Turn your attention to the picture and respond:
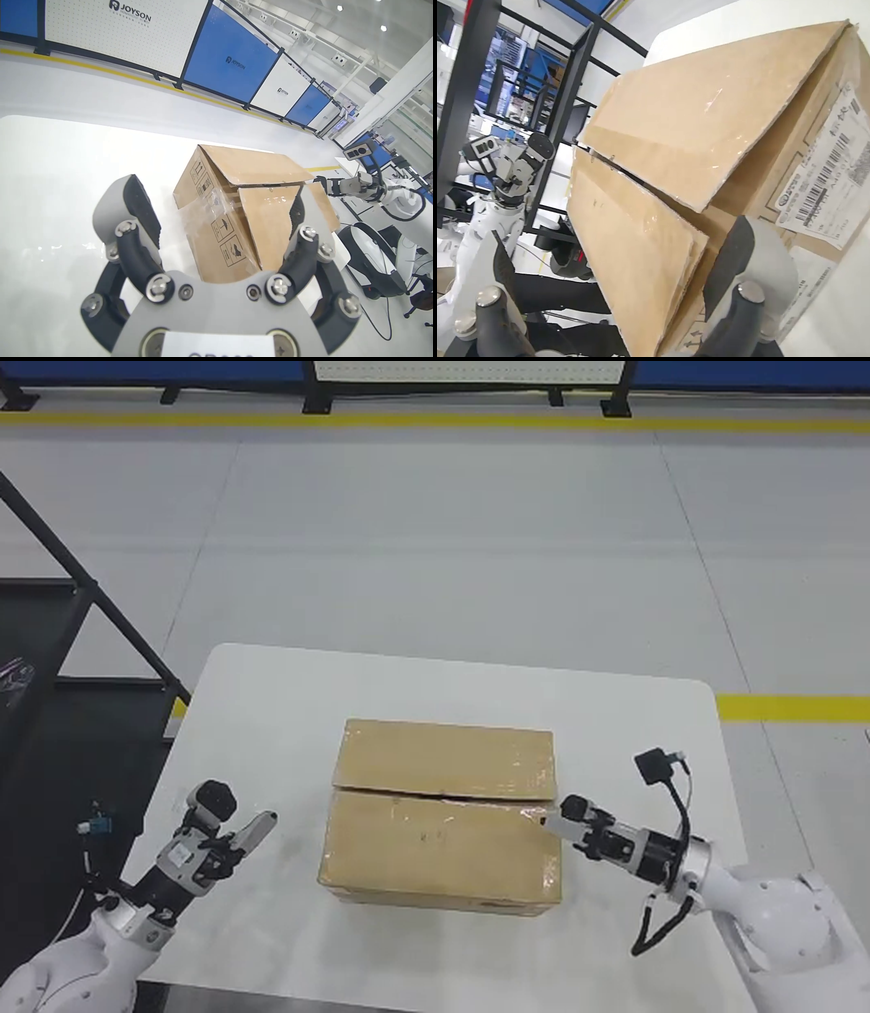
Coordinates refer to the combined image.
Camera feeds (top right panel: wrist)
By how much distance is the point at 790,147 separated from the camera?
13.0 centimetres

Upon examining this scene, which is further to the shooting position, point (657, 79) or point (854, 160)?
point (657, 79)

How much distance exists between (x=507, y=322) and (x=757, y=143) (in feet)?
0.48

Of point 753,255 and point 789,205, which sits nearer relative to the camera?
point 753,255

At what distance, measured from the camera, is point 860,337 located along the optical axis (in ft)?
0.61

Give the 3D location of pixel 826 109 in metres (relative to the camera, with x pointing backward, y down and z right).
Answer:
(-0.133, -0.037, 0.093)

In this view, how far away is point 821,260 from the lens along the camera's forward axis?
0.627 feet

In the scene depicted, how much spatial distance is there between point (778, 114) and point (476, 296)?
0.510ft

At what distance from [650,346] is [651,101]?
213 millimetres

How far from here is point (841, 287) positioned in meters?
0.21

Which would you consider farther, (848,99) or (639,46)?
(639,46)

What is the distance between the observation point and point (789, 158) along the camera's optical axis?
0.433ft

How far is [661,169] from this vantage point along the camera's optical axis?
172 millimetres

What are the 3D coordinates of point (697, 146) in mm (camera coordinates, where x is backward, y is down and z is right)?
(-157, -21, 29)

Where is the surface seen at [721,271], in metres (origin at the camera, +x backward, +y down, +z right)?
(-0.090, 0.035, 0.026)

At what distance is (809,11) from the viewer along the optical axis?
0.33 m

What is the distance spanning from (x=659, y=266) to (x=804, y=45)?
155mm

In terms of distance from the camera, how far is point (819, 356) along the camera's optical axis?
20.1cm

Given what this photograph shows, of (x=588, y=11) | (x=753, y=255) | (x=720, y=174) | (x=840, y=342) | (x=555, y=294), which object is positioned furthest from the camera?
(x=555, y=294)

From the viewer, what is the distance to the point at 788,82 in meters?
0.13

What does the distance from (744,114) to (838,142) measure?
60 millimetres

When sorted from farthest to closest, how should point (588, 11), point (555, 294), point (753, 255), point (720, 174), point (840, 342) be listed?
point (555, 294), point (588, 11), point (840, 342), point (720, 174), point (753, 255)

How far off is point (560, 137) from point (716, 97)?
0.72m
